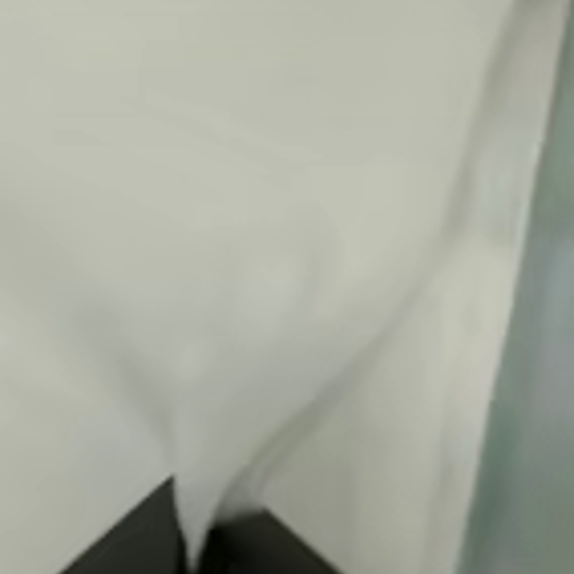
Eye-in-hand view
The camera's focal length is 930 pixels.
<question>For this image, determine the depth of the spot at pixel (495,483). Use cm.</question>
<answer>22.3</answer>
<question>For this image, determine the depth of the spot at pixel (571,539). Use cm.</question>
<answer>21.7</answer>
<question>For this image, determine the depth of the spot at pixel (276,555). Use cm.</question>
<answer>15.0</answer>
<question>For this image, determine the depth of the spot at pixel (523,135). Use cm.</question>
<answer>19.1</answer>
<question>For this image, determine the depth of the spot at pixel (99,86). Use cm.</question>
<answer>24.3</answer>
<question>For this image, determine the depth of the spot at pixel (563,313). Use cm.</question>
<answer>19.9</answer>
